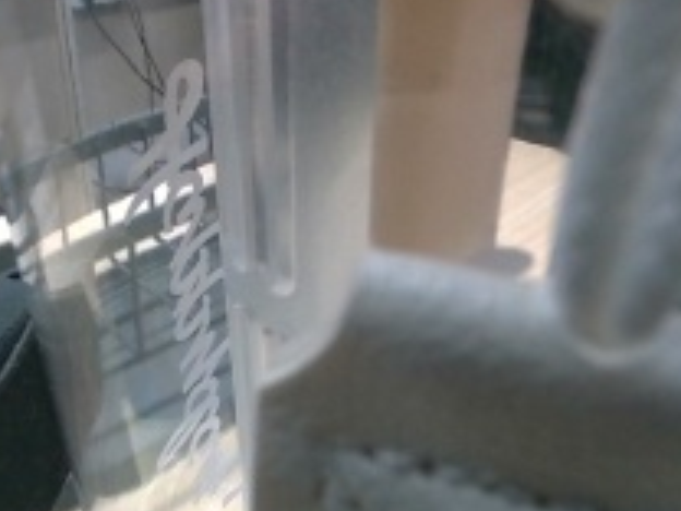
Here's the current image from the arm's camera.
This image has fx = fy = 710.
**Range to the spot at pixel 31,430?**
88mm

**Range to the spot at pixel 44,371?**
90mm

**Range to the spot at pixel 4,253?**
193mm

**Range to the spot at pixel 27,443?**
87mm

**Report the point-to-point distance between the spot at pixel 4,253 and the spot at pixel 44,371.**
118mm

